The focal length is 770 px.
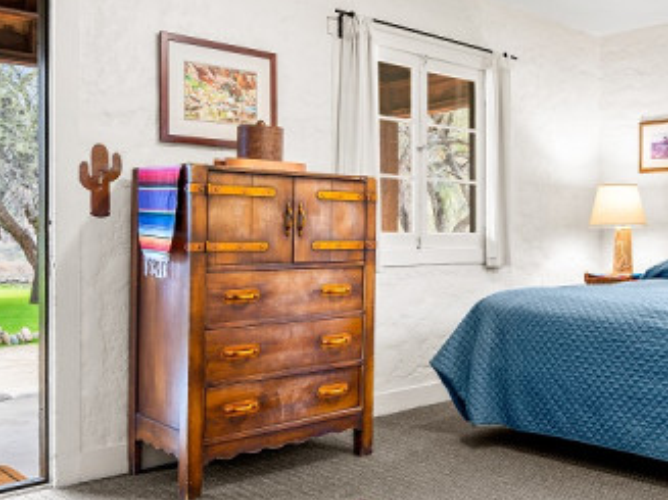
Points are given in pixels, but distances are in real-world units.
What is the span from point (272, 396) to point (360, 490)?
0.54m

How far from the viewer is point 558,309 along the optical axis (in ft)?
11.0

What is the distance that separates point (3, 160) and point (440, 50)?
4.85m

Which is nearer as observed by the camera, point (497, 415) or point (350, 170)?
point (497, 415)

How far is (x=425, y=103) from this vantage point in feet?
15.3

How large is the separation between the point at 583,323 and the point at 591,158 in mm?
2722

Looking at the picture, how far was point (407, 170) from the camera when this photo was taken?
181 inches

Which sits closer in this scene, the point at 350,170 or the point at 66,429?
the point at 66,429

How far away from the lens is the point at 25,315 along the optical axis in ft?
27.4

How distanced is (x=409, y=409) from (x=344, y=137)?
1592 mm

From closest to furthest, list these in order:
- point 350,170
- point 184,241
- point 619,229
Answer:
1. point 184,241
2. point 350,170
3. point 619,229

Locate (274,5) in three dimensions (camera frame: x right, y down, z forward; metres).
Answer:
(-0.26, -1.22, 4.02)

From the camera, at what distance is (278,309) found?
3319 millimetres

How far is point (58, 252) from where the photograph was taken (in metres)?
3.39

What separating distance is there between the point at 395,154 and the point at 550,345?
170 centimetres

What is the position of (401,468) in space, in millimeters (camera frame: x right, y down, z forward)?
(306, 950, 3331)

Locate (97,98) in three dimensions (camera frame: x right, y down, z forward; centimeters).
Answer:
(-95, -63, 351)

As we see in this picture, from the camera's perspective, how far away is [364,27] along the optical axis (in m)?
4.28

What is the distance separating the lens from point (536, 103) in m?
5.18

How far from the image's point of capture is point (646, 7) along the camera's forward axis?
4825mm

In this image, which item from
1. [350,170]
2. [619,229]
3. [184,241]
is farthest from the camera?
[619,229]

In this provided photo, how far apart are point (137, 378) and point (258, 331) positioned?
24.9 inches

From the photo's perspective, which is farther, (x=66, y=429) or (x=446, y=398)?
(x=446, y=398)
